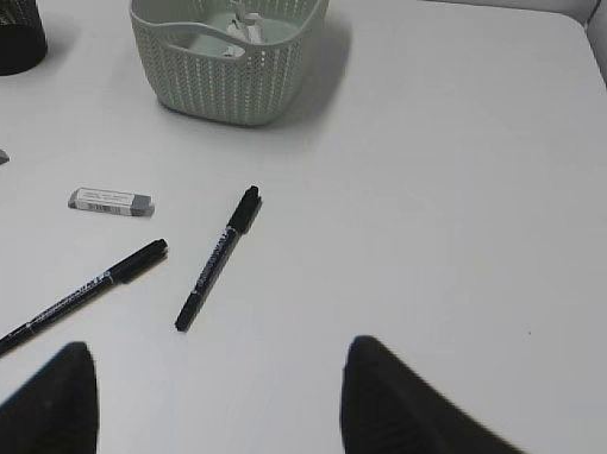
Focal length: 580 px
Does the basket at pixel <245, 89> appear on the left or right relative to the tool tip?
I'd say right.
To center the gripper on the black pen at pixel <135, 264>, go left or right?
Left, no doubt.
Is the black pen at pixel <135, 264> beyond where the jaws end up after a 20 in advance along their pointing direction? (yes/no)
No
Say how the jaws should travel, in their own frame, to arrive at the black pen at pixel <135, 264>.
The gripper should go 5.7 cm left, 9.9 cm down and 27.8 cm forward.
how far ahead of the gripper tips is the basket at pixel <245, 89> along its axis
38.9 cm more.
